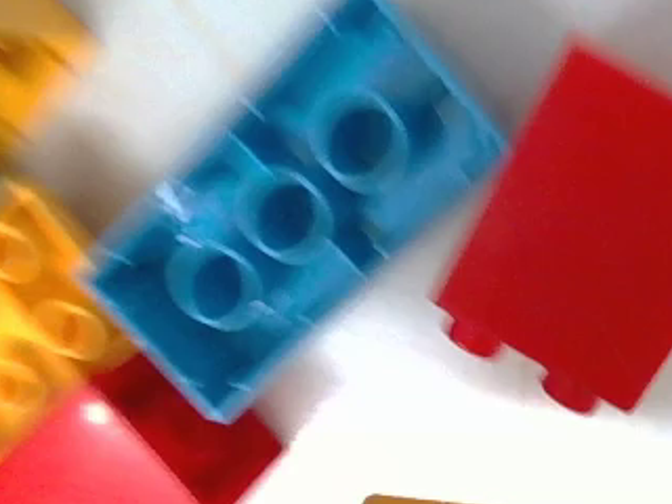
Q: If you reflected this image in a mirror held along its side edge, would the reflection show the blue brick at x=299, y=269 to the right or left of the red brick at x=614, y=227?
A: Right.
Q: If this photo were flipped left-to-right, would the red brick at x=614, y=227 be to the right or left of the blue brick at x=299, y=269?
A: Left.
